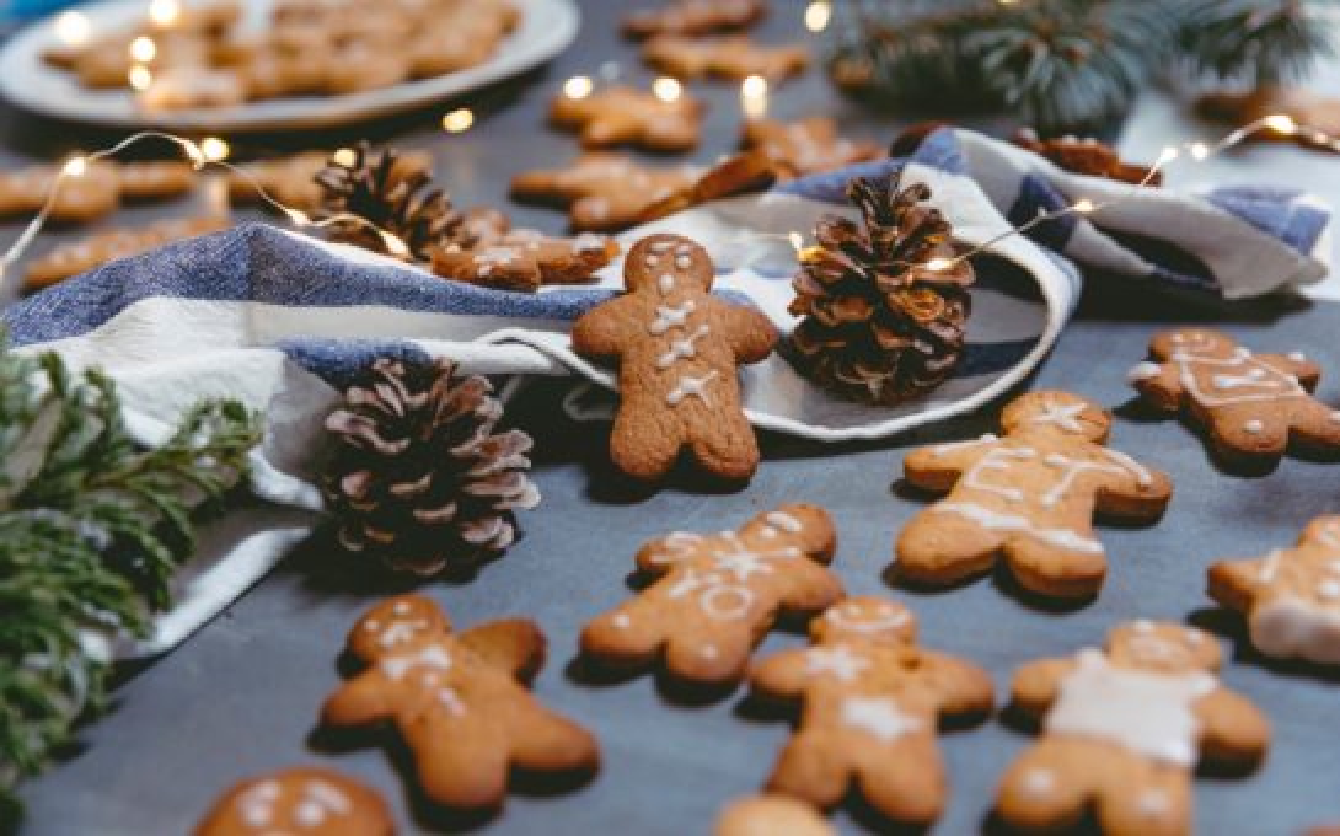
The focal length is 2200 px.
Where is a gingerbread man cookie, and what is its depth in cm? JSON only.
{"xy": [458, 701], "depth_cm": 64.6}
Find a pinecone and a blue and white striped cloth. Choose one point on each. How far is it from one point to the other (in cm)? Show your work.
Pinecone: pixel (881, 298), depth ≈ 77.5 cm
Blue and white striped cloth: pixel (379, 308), depth ≈ 77.5 cm
Gap in the image plane ≈ 17.7 cm
Depth gap = 77.5 − 77.5 = 0.0 cm
Straight-line distance = √(gap in the image plane² + depth gap²) = √(17.7² + 0.0²) = 17.7 cm
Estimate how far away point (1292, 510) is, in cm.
73.6
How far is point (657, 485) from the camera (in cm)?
76.0
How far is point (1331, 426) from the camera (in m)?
0.760
